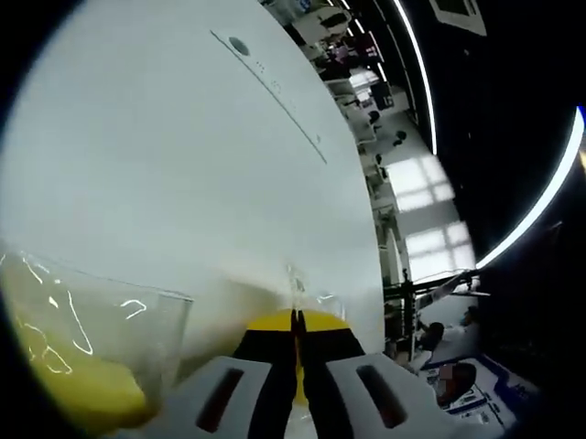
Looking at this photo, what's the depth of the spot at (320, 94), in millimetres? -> Approximately 520 millimetres.
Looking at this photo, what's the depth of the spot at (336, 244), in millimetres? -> Approximately 283 millimetres.
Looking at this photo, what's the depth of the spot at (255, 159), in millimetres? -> Approximately 162 millimetres.
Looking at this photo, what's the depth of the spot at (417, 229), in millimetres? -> Approximately 4066 millimetres.
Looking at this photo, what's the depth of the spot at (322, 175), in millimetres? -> Approximately 310 millimetres.
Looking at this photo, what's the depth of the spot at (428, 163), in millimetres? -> Approximately 4377 millimetres.
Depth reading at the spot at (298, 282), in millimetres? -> Roughly 173 millimetres from the viewpoint.
